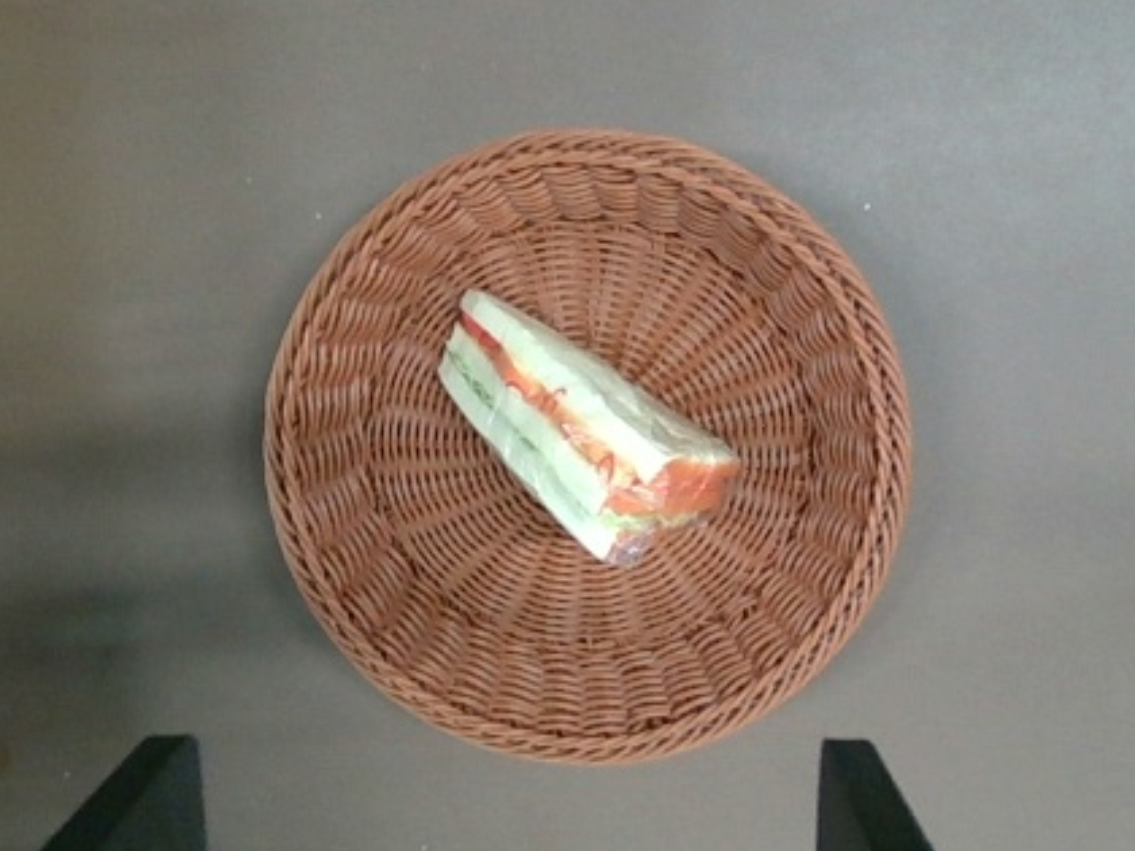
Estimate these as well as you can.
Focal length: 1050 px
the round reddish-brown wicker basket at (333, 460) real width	294 millimeters
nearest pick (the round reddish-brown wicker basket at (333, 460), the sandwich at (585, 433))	The sandwich
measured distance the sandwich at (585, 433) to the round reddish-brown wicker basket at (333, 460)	151 millimeters
